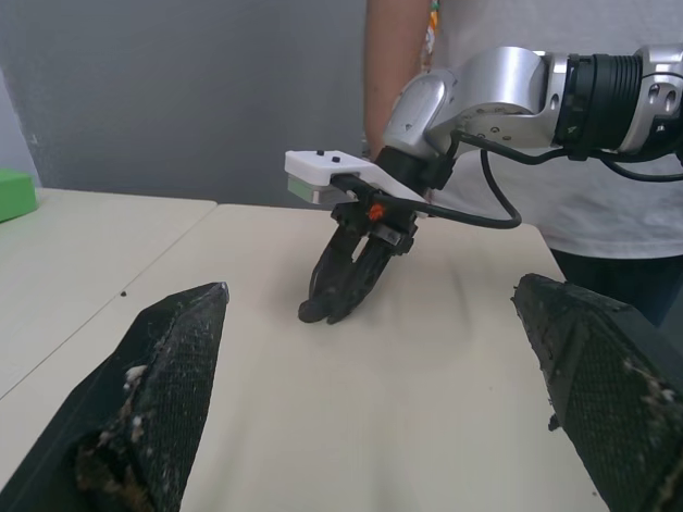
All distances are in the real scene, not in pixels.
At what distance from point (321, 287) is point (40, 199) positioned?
19.51 inches

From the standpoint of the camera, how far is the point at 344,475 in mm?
220

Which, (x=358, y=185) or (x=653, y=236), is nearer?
(x=358, y=185)

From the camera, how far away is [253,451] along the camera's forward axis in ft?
0.757

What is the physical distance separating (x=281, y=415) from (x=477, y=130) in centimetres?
22.1

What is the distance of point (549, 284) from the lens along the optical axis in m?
0.092

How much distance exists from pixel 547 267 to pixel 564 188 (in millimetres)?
188

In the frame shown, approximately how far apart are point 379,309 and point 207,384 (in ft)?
0.871

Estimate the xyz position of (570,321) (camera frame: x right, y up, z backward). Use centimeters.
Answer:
(4.3, -1.2, -8.0)

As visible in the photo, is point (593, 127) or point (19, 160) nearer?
point (593, 127)

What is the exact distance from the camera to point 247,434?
240mm

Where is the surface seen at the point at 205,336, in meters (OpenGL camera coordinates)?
(-0.028, -0.016, -0.086)

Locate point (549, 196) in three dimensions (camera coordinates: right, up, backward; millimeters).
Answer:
(275, 79, -565)

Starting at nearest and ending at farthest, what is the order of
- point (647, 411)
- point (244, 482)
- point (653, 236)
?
point (647, 411) → point (244, 482) → point (653, 236)

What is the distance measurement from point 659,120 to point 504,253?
0.207 metres

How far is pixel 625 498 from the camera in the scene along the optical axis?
66mm

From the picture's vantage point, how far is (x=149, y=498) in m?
0.061

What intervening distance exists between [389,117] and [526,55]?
10.0cm

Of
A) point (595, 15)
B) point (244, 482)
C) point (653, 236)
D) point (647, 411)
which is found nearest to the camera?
point (647, 411)

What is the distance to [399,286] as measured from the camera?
374mm

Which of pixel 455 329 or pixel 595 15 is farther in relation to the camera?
pixel 595 15

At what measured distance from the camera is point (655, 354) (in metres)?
0.064

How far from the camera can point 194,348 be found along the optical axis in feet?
0.261
